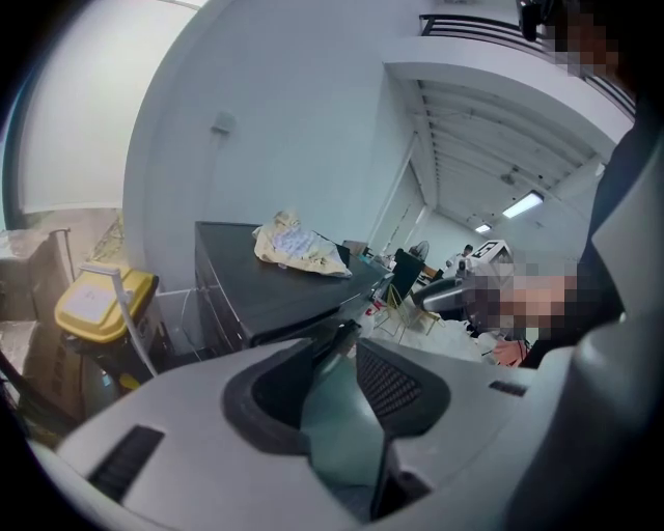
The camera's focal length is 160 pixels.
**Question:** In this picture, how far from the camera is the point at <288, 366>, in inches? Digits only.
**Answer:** 3.2

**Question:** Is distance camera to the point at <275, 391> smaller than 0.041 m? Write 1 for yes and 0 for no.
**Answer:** 0

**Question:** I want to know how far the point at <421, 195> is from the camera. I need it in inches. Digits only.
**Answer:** 147.9

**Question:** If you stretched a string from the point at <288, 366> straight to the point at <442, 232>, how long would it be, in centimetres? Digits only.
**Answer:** 587.5

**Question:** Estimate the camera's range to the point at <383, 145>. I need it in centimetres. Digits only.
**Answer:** 131.1

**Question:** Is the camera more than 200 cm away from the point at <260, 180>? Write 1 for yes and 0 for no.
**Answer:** 0

